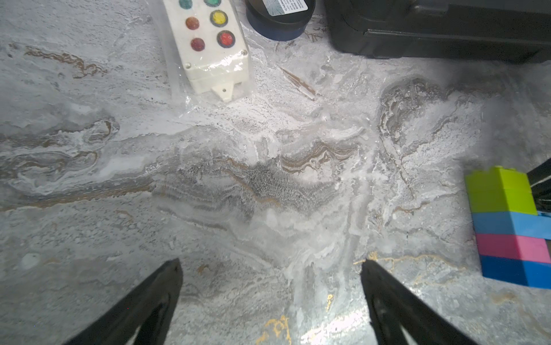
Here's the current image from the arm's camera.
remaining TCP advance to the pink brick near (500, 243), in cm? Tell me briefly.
Around 6 cm to go.
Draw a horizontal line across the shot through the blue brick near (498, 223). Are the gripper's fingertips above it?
No.
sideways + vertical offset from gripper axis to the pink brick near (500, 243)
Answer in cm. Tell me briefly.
Go 21 cm to the right and 5 cm down.
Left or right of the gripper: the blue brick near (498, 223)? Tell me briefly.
Confirmed: right.
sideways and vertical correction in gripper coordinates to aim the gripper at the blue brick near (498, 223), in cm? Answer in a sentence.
Move the gripper 21 cm to the right and 4 cm down.
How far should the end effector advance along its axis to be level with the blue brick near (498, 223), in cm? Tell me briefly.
7 cm forward.
